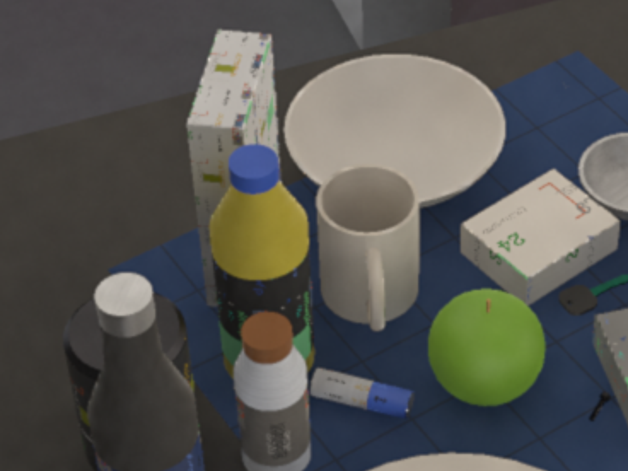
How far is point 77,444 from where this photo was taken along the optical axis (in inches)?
47.26

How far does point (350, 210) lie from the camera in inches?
50.10

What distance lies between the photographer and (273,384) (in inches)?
43.78

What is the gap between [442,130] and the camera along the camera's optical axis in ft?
4.543

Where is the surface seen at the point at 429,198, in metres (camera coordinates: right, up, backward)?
(0.080, 0.025, -1.291)

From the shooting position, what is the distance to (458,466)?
1.154 meters

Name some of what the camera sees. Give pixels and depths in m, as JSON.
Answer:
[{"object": "bottle", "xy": [260, 253], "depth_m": 1.135}, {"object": "key", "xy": [587, 297], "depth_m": 1.267}, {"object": "bowl", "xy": [398, 123], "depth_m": 1.394}]

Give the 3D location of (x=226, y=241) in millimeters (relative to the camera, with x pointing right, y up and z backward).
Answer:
(-54, -4, -1140)

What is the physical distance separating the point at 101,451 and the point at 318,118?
416mm

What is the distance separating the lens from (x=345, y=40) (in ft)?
9.109

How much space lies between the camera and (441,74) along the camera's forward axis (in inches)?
54.80

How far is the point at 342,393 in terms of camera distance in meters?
1.203

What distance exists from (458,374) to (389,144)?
0.857ft
